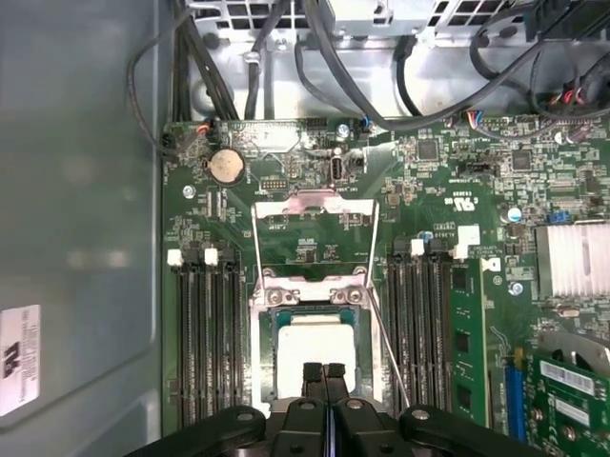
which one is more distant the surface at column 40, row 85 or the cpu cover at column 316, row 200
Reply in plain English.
Checking the surface at column 40, row 85 against the cpu cover at column 316, row 200, the farther from the camera turns out to be the cpu cover at column 316, row 200.
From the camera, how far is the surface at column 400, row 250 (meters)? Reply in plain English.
The z-distance from the camera to the surface at column 400, row 250 is 0.209 meters.
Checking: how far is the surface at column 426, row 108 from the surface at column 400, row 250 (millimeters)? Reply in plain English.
Measured in 3D, the distance from the surface at column 426, row 108 to the surface at column 400, row 250 is 103 millimeters.
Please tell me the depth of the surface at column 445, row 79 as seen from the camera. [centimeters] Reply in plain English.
The estimated depth of the surface at column 445, row 79 from the camera is 25.0 centimeters.
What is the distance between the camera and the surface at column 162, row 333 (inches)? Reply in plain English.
The estimated depth of the surface at column 162, row 333 from the camera is 8.7 inches.
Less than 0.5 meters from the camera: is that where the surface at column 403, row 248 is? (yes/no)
Yes
